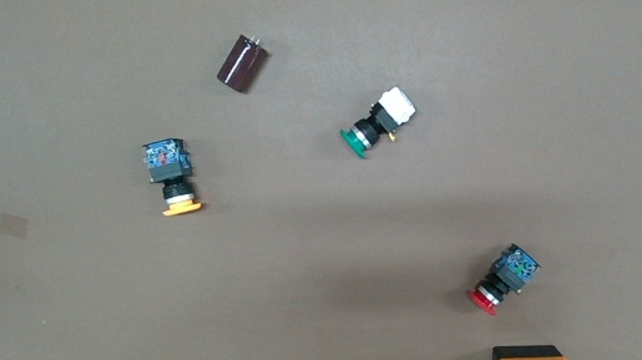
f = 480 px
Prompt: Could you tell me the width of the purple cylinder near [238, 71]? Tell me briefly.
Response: The width across the purple cylinder near [238, 71] works out to 0.032 m.

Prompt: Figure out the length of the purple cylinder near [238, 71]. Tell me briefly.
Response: Physically, the purple cylinder near [238, 71] is about 0.054 m in length.

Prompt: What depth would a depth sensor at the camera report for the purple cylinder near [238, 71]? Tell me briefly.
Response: The depth of the purple cylinder near [238, 71] is 0.487 m.

